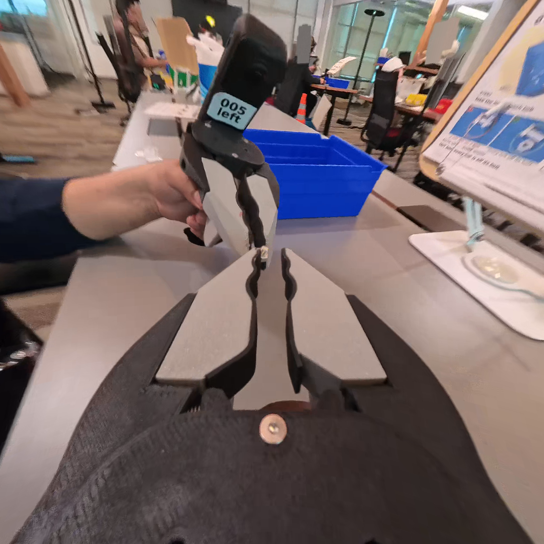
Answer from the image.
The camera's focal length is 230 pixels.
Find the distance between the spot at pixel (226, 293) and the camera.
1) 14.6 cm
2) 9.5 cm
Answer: 2
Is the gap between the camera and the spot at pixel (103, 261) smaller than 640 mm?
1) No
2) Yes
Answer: 2
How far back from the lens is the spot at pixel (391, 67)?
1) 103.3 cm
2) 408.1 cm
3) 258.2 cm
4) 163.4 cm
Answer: 3
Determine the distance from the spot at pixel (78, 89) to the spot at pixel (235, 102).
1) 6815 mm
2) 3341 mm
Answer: 1
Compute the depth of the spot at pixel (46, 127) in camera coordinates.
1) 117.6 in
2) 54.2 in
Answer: 1
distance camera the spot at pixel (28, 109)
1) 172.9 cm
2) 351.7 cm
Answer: 2
